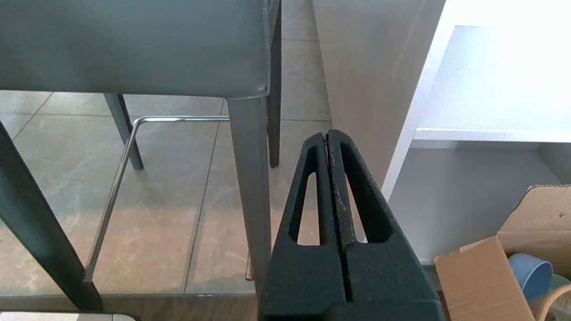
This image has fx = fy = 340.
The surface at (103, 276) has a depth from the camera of 75.8 cm.
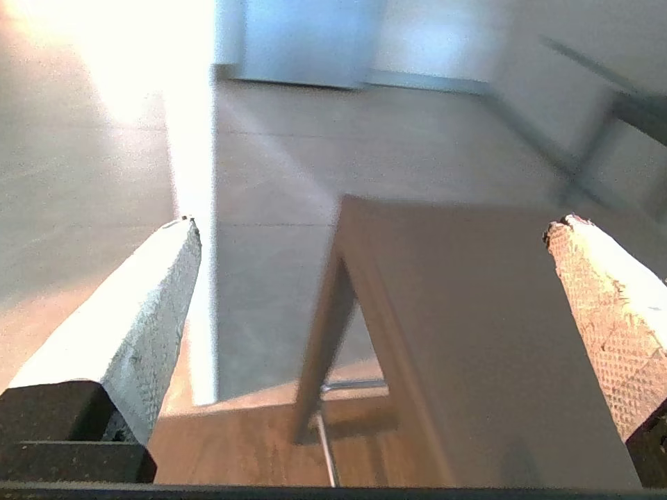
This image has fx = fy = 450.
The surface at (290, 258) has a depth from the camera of 125.2 cm.
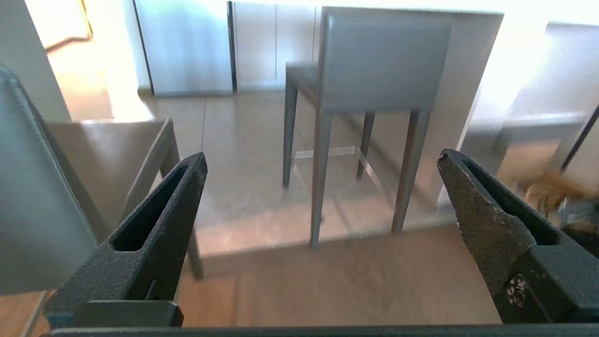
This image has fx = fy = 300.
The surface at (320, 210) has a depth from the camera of 102.7 cm.
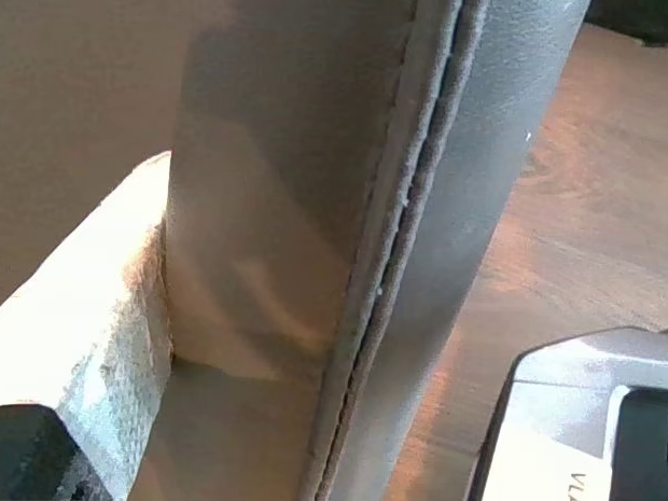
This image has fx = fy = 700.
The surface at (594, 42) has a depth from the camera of 159.7 cm.
